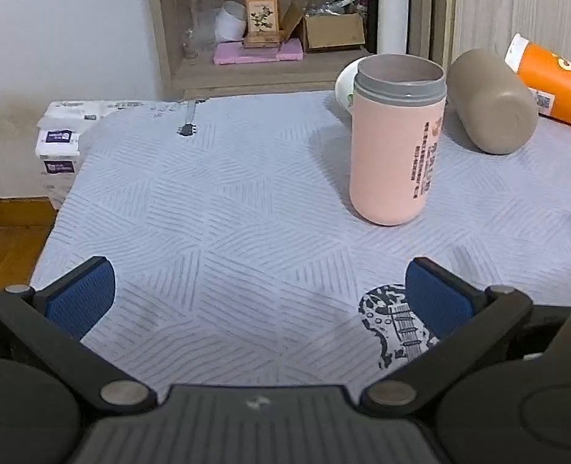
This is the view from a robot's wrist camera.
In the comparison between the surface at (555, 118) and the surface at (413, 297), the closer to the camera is the surface at (413, 297).
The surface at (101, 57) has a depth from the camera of 107.1 cm.
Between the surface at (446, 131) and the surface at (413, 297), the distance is 34.6 cm.
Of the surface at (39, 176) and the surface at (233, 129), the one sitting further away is the surface at (39, 176).
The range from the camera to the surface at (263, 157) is 40.6 cm.
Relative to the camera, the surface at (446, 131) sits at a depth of 44.3 cm.
